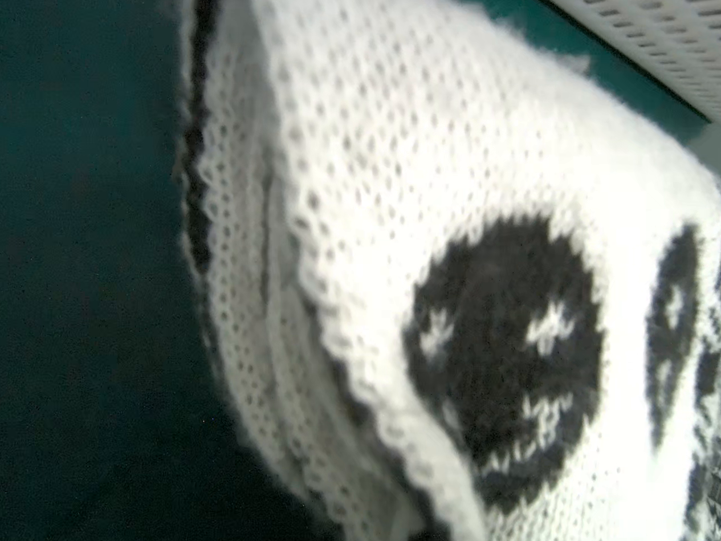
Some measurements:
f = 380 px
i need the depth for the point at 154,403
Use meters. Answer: 0.083 m
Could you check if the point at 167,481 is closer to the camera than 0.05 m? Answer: no
